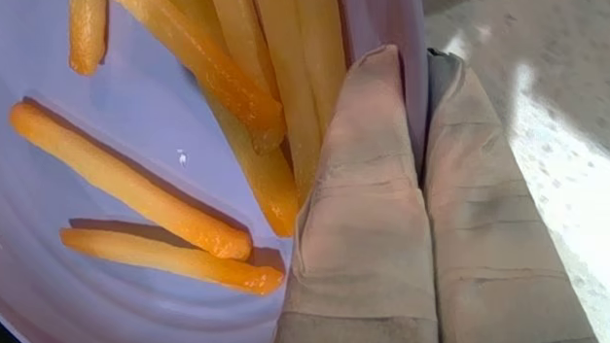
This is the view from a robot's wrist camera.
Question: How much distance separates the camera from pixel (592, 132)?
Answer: 21 cm

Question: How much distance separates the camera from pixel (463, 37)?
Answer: 22 cm

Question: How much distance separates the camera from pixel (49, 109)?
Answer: 21 cm

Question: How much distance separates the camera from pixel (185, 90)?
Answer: 18 cm

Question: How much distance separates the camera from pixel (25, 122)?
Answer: 20 cm

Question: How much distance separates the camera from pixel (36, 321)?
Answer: 21 cm

